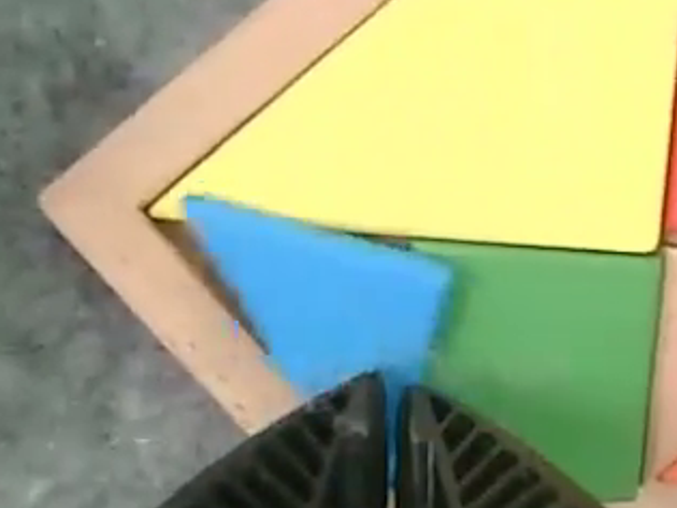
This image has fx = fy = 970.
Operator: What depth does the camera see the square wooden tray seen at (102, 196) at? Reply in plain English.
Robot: About 13.3 cm from the camera.
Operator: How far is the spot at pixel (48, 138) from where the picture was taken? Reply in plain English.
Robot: About 14.2 cm from the camera.
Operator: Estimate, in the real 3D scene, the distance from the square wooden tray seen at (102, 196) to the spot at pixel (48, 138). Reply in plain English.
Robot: Roughly 1.6 cm.
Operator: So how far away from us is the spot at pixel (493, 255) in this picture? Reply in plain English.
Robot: The depth is 13.3 cm.
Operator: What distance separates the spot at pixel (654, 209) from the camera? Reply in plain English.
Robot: Maybe 13.2 cm.
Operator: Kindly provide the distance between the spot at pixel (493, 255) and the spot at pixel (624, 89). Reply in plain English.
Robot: 2.9 cm or so.
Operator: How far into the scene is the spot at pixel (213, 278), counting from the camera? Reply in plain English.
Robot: I'd estimate 13.4 cm.
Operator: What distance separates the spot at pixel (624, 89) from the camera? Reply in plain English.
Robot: The spot at pixel (624, 89) sits about 13.0 cm away.
